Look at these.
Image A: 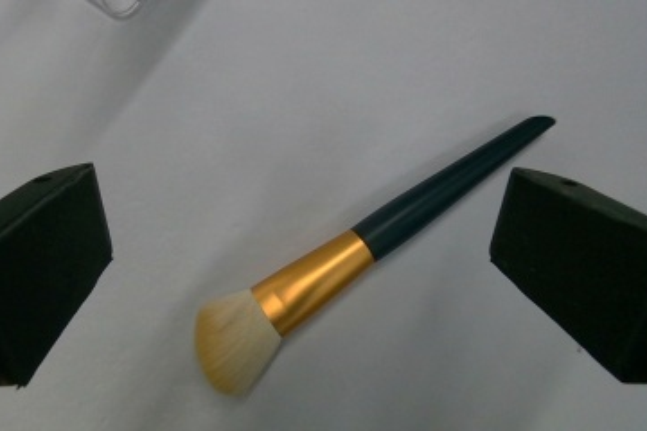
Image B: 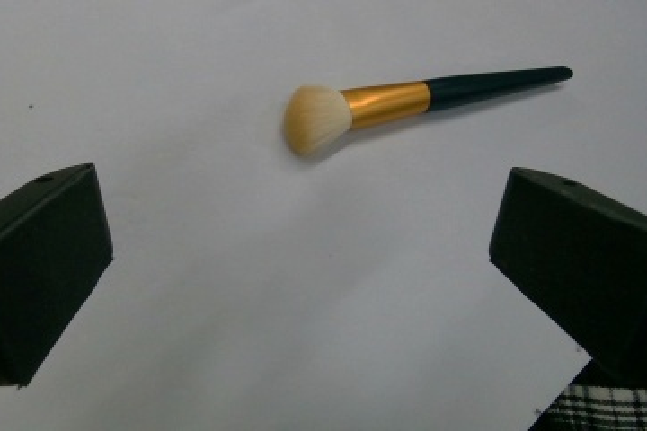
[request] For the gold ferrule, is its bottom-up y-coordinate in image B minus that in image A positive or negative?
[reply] Positive
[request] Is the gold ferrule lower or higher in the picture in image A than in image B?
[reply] Lower
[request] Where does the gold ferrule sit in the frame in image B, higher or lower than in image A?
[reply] Higher
